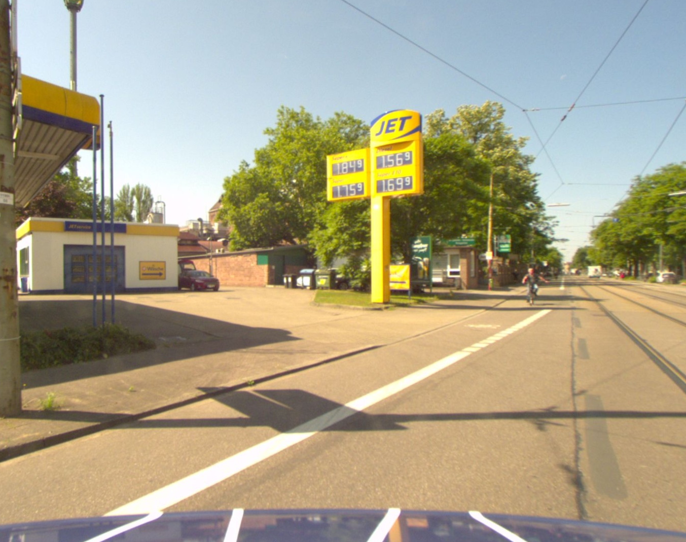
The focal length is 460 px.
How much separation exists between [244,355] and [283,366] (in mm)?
1018

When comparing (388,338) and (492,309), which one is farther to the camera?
(492,309)

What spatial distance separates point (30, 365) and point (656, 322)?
17938 mm

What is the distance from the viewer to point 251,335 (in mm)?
11601

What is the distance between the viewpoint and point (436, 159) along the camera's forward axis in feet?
90.3

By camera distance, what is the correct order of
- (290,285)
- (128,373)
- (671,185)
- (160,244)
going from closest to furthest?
1. (128,373)
2. (160,244)
3. (290,285)
4. (671,185)

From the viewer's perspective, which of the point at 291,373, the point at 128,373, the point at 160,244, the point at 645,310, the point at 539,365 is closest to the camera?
the point at 128,373

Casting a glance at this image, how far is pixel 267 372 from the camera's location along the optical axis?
7.86 meters

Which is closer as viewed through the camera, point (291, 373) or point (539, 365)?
point (291, 373)

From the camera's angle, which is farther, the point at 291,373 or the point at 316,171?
the point at 316,171

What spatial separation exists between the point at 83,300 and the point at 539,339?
19299mm

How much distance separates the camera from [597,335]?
13774 mm

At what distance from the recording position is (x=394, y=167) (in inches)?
784

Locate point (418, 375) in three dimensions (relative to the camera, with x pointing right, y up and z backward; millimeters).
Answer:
(1129, -1753, -8146)

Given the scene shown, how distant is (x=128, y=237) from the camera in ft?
89.1

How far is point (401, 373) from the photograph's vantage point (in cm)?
837

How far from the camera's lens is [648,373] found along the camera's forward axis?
8.93 metres

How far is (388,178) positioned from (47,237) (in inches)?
758

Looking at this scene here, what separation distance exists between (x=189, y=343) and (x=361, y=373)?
168 inches

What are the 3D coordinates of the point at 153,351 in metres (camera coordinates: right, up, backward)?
(-3.67, -1.55, -8.27)

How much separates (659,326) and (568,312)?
177 inches

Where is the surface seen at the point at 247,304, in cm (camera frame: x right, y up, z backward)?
(-452, -156, -2070)

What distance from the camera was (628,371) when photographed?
355 inches
